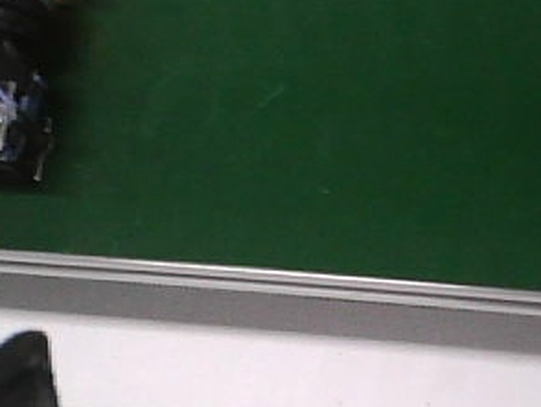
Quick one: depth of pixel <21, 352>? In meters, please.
Approximately 0.108 m.
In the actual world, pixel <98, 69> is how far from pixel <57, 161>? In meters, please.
Approximately 0.036 m.
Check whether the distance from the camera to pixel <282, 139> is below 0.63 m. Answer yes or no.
Yes.
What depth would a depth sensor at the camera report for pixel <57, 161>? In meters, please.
Approximately 0.308 m.
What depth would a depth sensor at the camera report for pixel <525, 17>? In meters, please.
Approximately 0.295 m.
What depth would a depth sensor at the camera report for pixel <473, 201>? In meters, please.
Approximately 0.273 m.
